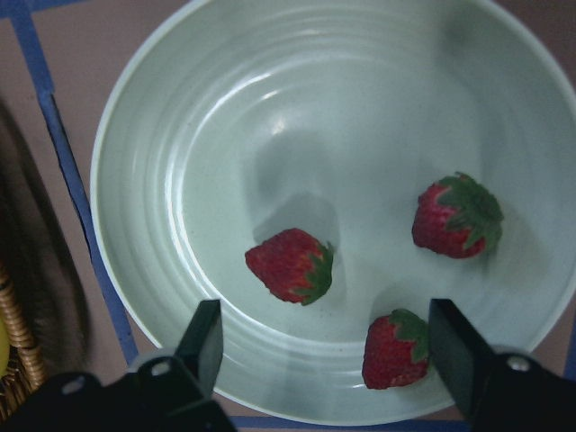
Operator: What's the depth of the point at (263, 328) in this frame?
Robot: 216 mm
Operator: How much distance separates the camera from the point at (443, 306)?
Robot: 142 mm
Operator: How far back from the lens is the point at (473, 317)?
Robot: 193 mm
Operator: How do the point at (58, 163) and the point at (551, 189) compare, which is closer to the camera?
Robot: The point at (551, 189)
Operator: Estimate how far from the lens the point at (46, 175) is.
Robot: 201 mm
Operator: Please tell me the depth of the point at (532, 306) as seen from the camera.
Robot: 178 mm
